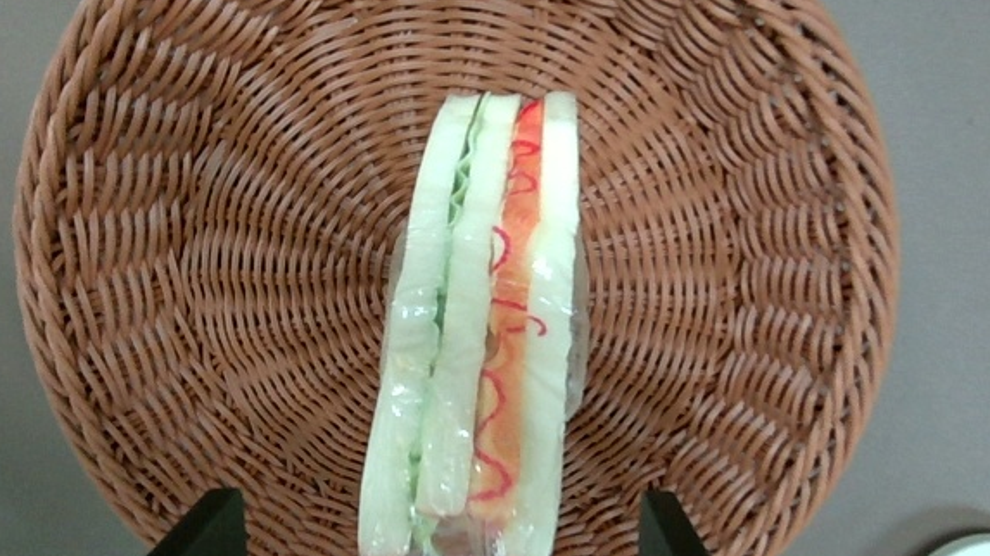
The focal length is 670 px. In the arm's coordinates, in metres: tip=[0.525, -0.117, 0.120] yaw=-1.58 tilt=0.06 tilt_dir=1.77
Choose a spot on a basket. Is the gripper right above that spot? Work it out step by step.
Basket: pixel (182, 259)
Where the gripper would land: (447, 501)
Error right in the picture ≈ -0.120 m
Error up in the picture ≈ 0.045 m
Picture right, in the arm's axes = (cos(yaw), sin(yaw)) = (cos(-1.58), sin(-1.58)) = (-0.009, -1.000)
Picture up, in the arm's axes = (-sin(yaw), cos(yaw)) = (1.000, -0.009)
Move = error right · picture right + error up · picture up = -0.120 · (-0.009, -1.000) + 0.045 · (1.000, -0.009) = (0.046, 0.120) m
Goal = tip + move = (0.525, -0.117) + (0.046, 0.120) = (0.571, 0.003) m
Distance to move = √(0.046² + 0.120²) = 0.129 m
Lined up (within 0.02 m)? 0.129 ≥ 0.02, so no
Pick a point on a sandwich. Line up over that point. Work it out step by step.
Sandwich: pixel (475, 363)
Where the gripper would land: (447, 501)
Error right in the picture ≈ 0.007 m
Error up in the picture ≈ 0.030 m
Picture right, in the arm's axes = (cos(yaw), sin(yaw)) = (cos(-1.58), sin(-1.58)) = (-0.009, -1.000)
Picture up, in the arm's axes = (-sin(yaw), cos(yaw)) = (1.000, -0.009)
Move = error right · picture right + error up · picture up = 0.007 · (-0.009, -1.000) + 0.030 · (1.000, -0.009) = (0.030, -0.007) m
Goal = tip + move = (0.525, -0.117) + (0.030, -0.007) = (0.555, -0.124) m
Distance to move = √(0.030² + (-0.007)²) = 0.031 m
Lined up before the move (within 0.02 m)? 0.031 ≥ 0.02, so no
